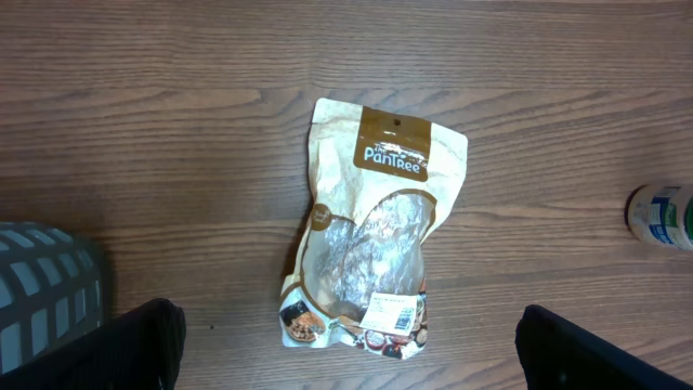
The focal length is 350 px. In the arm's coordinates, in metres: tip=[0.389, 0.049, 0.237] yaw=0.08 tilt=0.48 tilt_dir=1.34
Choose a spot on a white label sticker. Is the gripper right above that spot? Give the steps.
White label sticker: pixel (391, 313)
Where the gripper would land: (309, 233)
Offset right in the image: about 0.072 m
Offset up in the image: about -0.072 m
Image right, in the arm's axes = (cos(yaw), sin(yaw)) = (cos(0.08), sin(0.08)) = (0.997, 0.080)
Image up, in the arm's axes = (-sin(yaw), cos(yaw)) = (-0.080, 0.997)
Move = offset right * image right + offset up * image up = 0.072 * (0.997, 0.080) + (-0.072) * (-0.080, 0.997) = (0.078, -0.066) m
New position = tip + move = (0.389, 0.049) + (0.078, -0.066) = (0.467, -0.017) m
Distance to move = sqrt(0.078^2 + (-0.066)^2) = 0.102 m
Lined up (within 0.02 m)? 0.102 >= 0.02, so no
